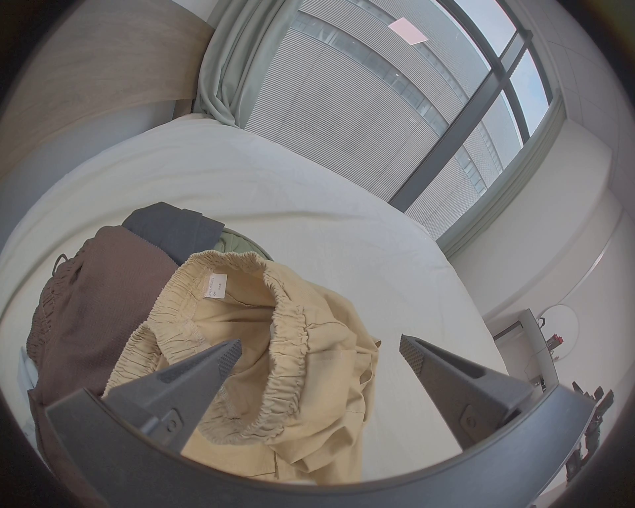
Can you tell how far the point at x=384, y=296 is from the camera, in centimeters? 40.1 centimeters.
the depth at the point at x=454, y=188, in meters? 1.234 meters.
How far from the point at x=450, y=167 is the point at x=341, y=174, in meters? 0.939 meters.
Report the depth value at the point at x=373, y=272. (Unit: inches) 17.8 inches.
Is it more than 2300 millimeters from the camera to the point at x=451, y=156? No.
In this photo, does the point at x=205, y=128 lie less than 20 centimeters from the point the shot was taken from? No.
